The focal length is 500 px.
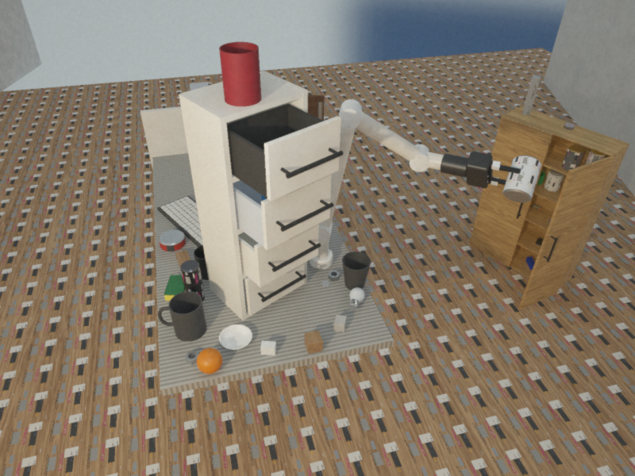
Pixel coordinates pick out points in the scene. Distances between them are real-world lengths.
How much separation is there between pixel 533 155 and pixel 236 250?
75.24 inches

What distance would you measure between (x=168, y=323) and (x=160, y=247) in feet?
1.232

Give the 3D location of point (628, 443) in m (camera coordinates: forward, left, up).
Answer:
(2.113, -1.307, -0.866)

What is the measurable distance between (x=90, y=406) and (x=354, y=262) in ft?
4.788

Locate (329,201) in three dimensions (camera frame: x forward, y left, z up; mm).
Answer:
(1259, -29, 92)

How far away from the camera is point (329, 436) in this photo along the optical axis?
212.0 cm

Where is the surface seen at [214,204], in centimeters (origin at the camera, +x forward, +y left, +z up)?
(125.5, 25.7, 8.4)

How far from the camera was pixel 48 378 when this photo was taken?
233.5 centimetres

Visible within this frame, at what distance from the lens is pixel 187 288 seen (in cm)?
144.1

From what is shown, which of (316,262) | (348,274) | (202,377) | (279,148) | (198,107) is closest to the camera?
(279,148)

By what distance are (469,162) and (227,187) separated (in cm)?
65.8

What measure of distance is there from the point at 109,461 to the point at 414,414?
1.286 metres

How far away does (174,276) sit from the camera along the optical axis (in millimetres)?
1536

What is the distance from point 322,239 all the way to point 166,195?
74.2cm

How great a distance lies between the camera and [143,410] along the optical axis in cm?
220.7

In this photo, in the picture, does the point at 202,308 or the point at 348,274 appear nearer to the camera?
the point at 202,308

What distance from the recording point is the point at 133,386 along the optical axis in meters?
2.303

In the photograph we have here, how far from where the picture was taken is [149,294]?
2.777 meters

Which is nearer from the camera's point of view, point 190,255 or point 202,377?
point 202,377

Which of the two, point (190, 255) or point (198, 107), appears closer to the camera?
point (198, 107)

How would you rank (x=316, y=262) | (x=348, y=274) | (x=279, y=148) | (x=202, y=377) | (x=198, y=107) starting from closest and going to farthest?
(x=279, y=148), (x=198, y=107), (x=202, y=377), (x=348, y=274), (x=316, y=262)

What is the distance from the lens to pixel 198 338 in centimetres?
137.9

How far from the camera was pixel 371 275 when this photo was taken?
2926 mm
